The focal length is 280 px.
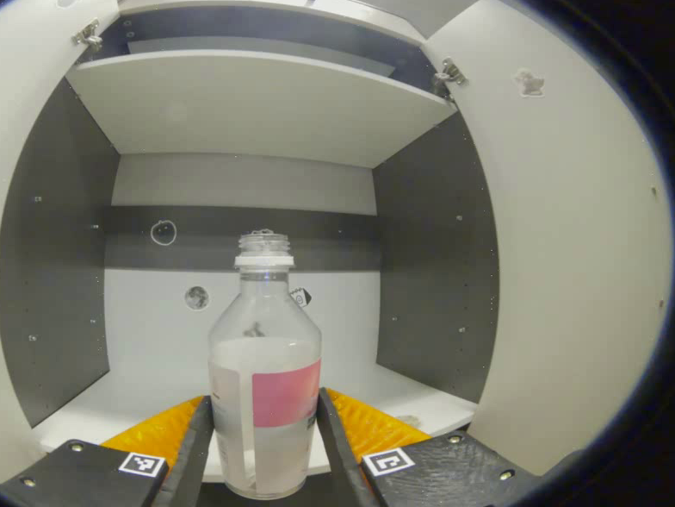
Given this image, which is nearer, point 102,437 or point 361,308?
point 102,437

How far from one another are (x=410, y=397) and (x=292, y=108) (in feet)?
1.63

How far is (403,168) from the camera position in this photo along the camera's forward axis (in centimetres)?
47.4

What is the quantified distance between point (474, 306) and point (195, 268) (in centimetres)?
40.9

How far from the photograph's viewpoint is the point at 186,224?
0.38m

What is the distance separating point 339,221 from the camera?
0.51 m

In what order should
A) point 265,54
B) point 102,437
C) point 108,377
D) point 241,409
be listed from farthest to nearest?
point 108,377 > point 265,54 > point 102,437 > point 241,409

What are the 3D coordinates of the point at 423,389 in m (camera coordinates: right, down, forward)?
(0.152, 0.235, 0.375)

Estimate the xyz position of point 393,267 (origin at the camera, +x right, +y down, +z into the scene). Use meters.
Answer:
(0.105, 0.029, 0.506)

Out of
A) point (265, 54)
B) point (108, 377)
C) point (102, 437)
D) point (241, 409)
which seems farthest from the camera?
point (108, 377)

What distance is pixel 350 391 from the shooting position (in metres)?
0.40

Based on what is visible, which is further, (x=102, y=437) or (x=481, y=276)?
(x=481, y=276)

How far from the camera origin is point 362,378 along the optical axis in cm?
45.4

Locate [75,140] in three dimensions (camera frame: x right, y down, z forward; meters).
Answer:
(-0.299, -0.165, 0.190)

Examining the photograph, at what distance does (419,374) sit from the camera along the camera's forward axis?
0.40 m

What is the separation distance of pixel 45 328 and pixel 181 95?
35.8 centimetres

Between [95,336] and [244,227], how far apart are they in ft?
1.03

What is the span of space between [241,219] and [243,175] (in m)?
0.09

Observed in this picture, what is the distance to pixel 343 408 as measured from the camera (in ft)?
0.40

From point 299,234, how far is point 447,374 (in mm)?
351

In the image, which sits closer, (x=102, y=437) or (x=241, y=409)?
(x=241, y=409)

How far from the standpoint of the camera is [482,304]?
0.32 m

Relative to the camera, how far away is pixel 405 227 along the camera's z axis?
0.48 meters
